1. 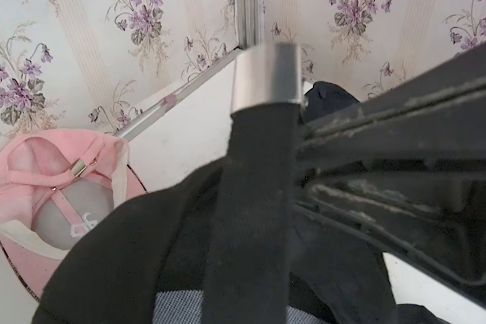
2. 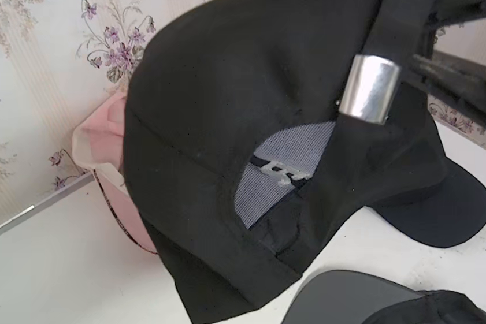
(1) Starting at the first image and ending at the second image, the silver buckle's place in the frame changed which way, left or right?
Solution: right
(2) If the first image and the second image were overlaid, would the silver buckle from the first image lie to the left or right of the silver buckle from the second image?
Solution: left
